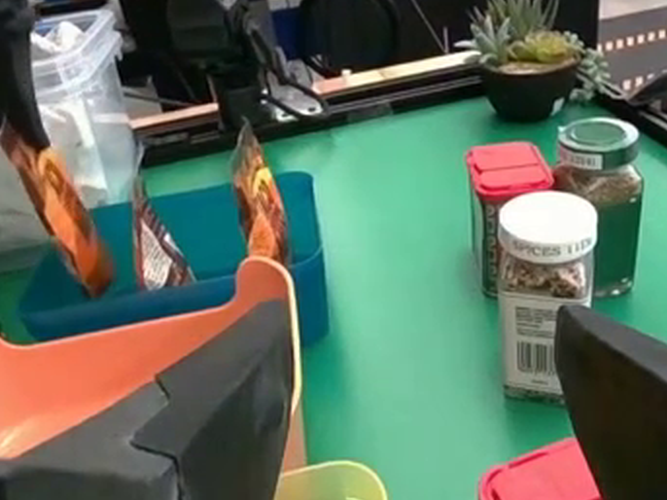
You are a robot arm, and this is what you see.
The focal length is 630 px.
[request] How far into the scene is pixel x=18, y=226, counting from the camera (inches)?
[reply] 21.0 in.
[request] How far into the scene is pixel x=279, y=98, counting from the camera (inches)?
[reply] 29.0 in.
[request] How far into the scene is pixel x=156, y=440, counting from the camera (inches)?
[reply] 2.5 in.
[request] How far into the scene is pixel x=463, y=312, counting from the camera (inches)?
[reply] 16.2 in.
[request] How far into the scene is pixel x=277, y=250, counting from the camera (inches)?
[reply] 15.9 in.
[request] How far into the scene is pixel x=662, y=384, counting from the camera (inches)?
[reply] 2.8 in.
